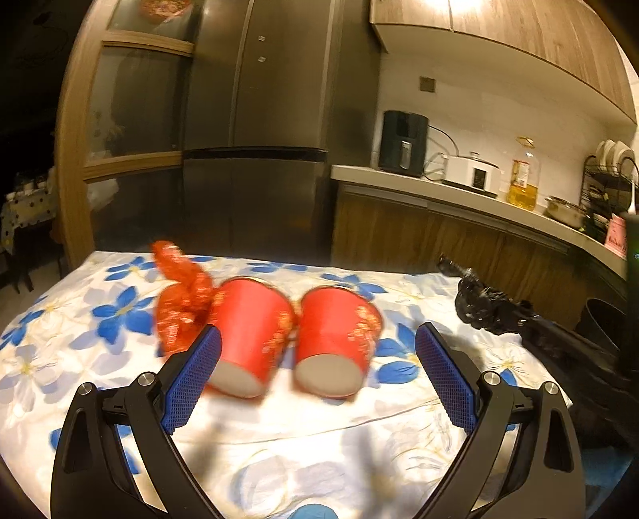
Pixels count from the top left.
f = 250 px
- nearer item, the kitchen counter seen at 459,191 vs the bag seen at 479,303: The bag
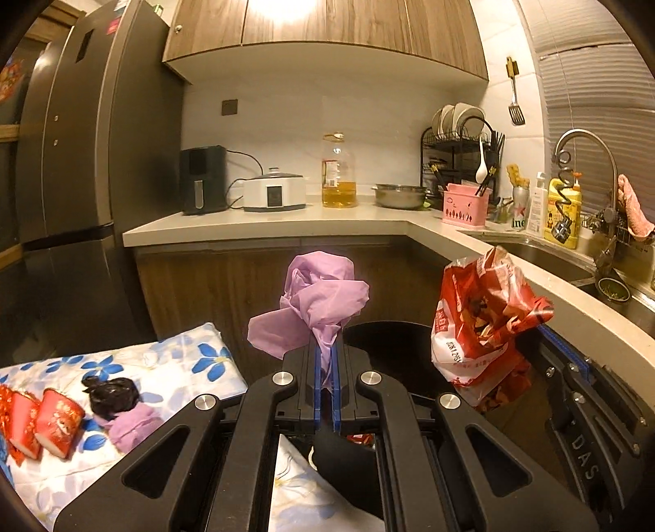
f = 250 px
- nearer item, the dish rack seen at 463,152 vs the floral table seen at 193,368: The floral table
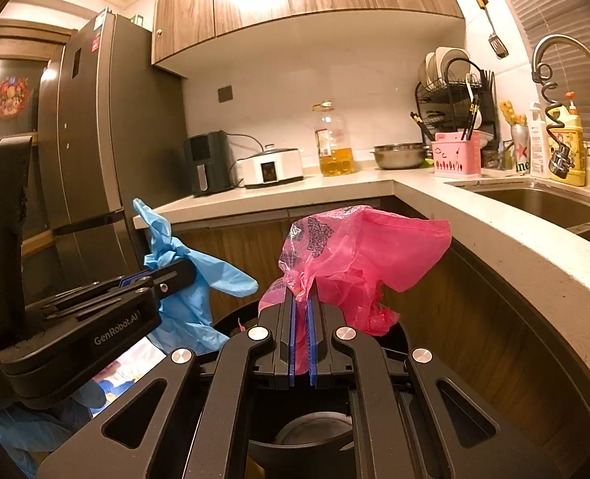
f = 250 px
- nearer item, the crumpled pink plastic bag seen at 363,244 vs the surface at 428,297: The crumpled pink plastic bag seen at 363,244
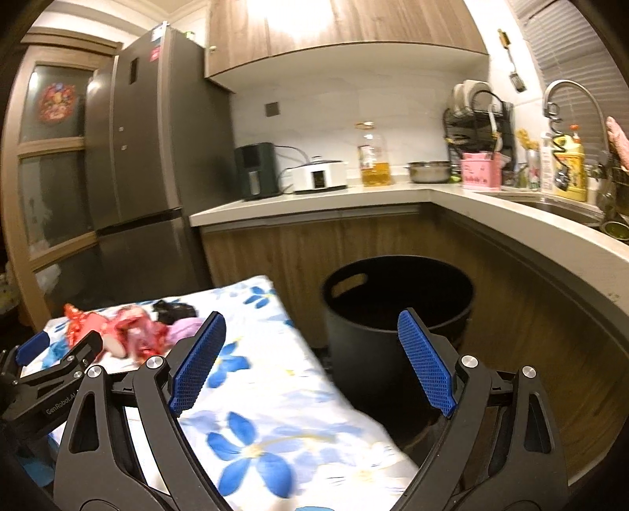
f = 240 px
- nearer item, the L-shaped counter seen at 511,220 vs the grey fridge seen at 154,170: The L-shaped counter
